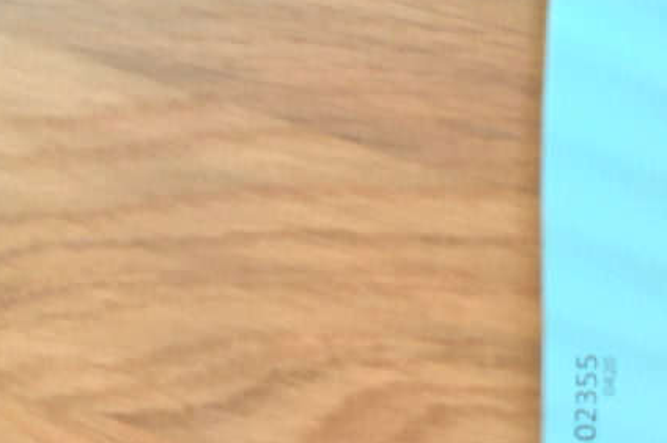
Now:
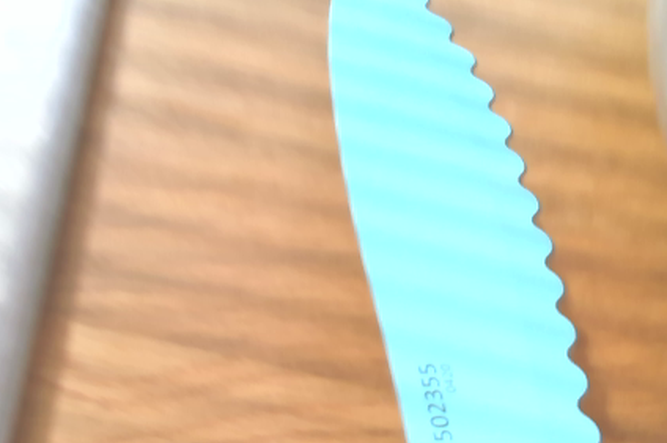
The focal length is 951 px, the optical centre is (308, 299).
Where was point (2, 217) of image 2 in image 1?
out of view
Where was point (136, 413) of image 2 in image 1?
[35, 178]
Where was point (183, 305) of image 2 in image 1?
out of view
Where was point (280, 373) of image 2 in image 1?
[284, 130]
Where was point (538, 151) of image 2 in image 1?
out of view
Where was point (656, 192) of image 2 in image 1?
out of view
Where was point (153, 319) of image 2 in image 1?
[73, 18]
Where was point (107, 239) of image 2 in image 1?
out of view
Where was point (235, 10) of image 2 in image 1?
out of view
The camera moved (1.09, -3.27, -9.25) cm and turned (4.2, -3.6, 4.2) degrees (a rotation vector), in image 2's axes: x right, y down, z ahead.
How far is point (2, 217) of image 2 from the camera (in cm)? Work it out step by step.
Same point in image 1: out of view, so can't triangulate
Estimated depth ≈ 22.5 cm
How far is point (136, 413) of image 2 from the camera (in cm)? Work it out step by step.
Same point in image 1: (35, 178)
Lens distortion: small
With the camera's turn undone = (35, 178) rotated by (-4.2, 3.6, -4.2) degrees = (95, 267)
Disparity in y = 267 - 413 = -146 px
Pixels from centre = 267 - 299 = -32 px
Depth = (focal length * move down - pixels from centre * move ahead) / disparity = (951 * (-3.27) - (-32) * (-9.25)) / (-146) = (-3109.77 - 296) / (-146) = -3405.77 / (-146) = 23.3 cm
